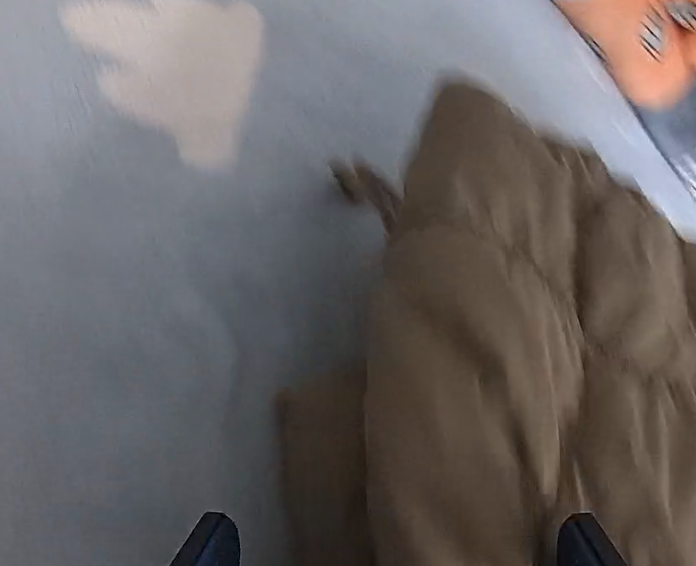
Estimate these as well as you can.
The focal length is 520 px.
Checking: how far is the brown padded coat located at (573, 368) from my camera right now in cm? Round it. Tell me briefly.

13 cm or so.

